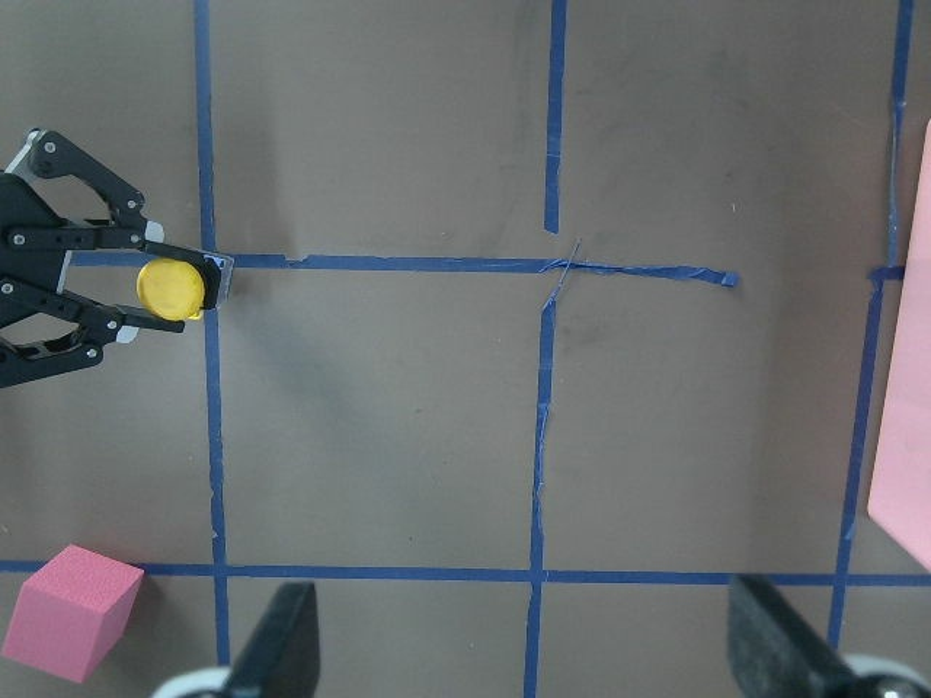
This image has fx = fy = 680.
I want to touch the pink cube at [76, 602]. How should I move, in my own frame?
11in to the left / 6in down / 11in forward.
